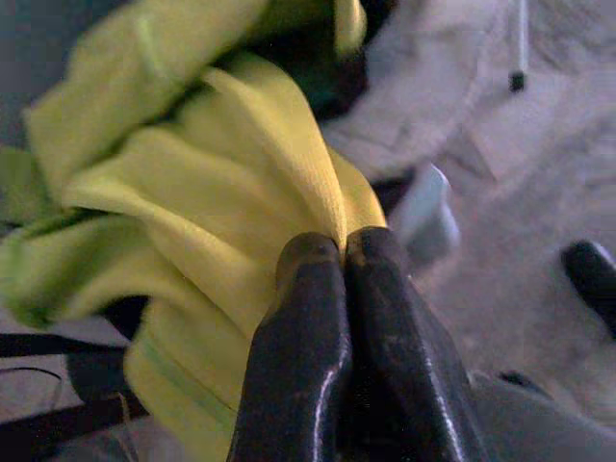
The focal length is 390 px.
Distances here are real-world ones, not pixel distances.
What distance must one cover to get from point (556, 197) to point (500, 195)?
0.297 ft

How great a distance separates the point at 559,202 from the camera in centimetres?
66.3

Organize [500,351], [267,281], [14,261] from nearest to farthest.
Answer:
1. [267,281]
2. [14,261]
3. [500,351]

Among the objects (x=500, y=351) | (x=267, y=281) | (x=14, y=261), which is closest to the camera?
(x=267, y=281)

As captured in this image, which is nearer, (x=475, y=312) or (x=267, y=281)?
(x=267, y=281)

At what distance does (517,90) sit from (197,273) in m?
0.793

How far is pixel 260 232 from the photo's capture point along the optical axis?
0.106 m

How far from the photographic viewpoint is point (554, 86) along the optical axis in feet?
2.317

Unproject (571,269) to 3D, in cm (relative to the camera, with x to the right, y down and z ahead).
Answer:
(42.6, 6.4, 63.3)

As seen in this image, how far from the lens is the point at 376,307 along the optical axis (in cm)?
6.4

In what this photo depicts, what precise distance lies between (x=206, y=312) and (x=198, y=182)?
0.131ft

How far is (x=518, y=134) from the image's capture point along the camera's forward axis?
0.705 metres

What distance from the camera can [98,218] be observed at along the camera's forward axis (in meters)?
0.134

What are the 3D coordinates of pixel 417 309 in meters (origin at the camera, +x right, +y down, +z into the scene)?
(0.017, 0.013, 0.064)

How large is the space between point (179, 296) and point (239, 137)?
0.166 ft

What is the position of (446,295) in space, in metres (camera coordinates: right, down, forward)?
(0.235, 0.112, 0.681)

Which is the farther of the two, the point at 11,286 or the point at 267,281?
the point at 11,286

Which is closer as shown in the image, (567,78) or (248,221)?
(248,221)

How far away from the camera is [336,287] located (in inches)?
2.65

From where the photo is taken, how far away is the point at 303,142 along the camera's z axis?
10.6cm

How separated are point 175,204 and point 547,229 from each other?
2.290ft

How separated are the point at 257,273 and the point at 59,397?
3.408 feet

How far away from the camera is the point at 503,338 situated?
0.644m
